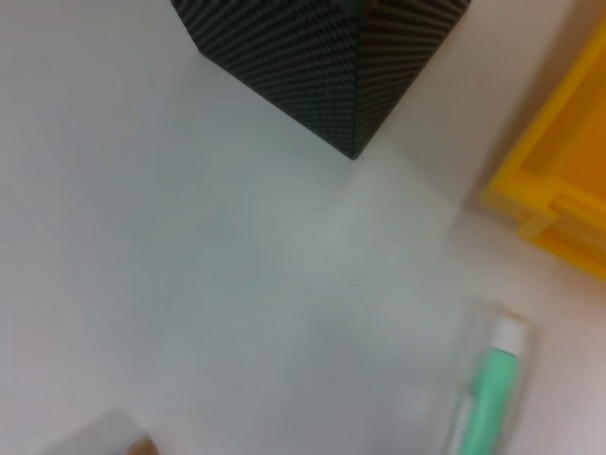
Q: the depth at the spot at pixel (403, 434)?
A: roughly 19.0 centimeters
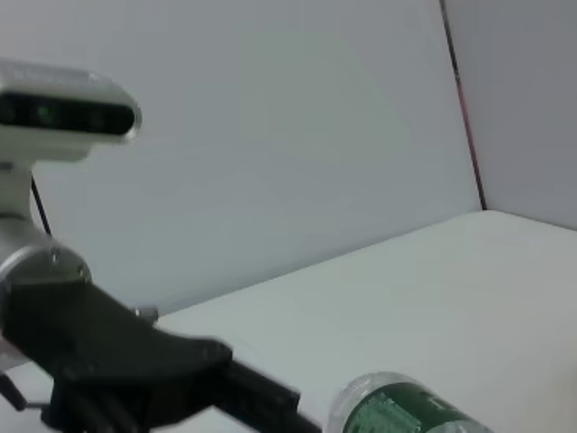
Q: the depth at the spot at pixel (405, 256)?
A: roughly 84.7 centimeters
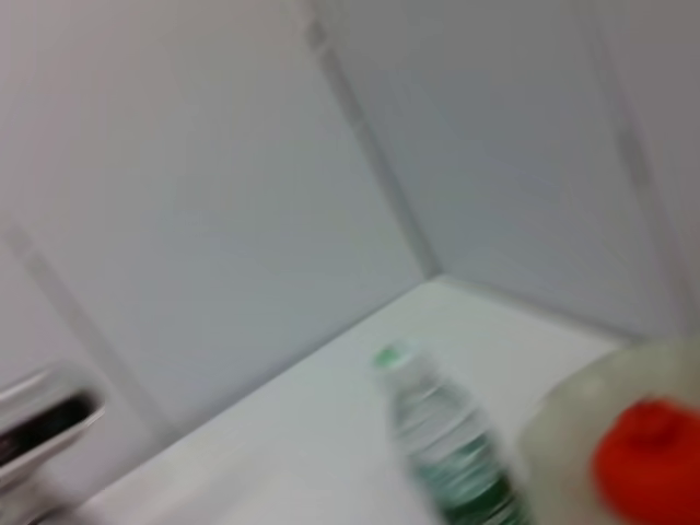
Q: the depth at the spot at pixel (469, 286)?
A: roughly 78.7 centimeters
